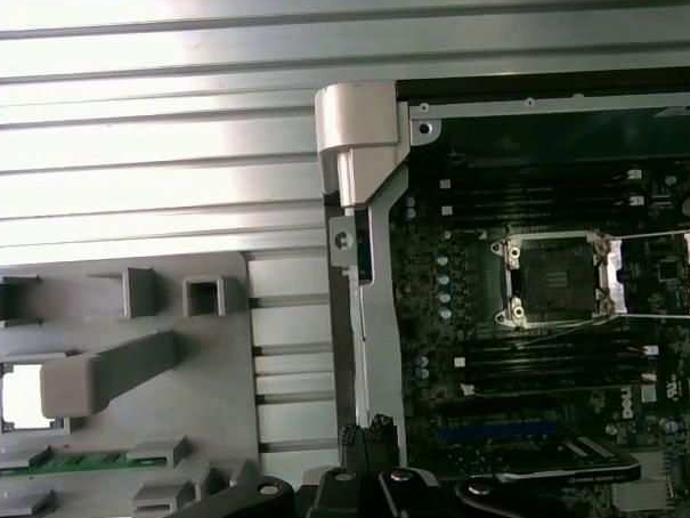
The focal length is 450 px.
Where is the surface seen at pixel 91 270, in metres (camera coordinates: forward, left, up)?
(0.366, 0.209, -0.010)

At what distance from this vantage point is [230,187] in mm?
377

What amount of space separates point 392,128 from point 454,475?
0.22 metres

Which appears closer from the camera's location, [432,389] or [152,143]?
[432,389]

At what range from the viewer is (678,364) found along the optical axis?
1.180 ft

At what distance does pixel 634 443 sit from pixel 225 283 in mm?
344

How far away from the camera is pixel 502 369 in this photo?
0.35m

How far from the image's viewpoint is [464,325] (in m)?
0.36

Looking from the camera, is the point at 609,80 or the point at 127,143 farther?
the point at 127,143

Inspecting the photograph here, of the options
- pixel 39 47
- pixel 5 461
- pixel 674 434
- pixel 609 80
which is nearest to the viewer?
pixel 609 80

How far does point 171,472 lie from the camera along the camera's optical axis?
358 mm

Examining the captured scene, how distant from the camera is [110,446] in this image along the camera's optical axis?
35.9 centimetres

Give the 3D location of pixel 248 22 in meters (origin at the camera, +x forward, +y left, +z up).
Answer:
(0.383, 0.082, 0.201)

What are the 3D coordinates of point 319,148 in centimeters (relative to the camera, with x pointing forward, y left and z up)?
(21.8, 1.2, 5.3)

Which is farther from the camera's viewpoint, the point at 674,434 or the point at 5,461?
the point at 674,434

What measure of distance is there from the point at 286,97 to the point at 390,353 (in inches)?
10.26

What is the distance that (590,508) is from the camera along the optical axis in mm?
354

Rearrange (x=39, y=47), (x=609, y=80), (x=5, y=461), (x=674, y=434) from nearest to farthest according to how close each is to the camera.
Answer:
(x=609, y=80) < (x=5, y=461) < (x=674, y=434) < (x=39, y=47)

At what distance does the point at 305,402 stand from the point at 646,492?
0.27m

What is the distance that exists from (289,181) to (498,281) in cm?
18.8

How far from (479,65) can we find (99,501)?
47.8 centimetres

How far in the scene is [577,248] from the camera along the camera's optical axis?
359 mm

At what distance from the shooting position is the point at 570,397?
1.168ft
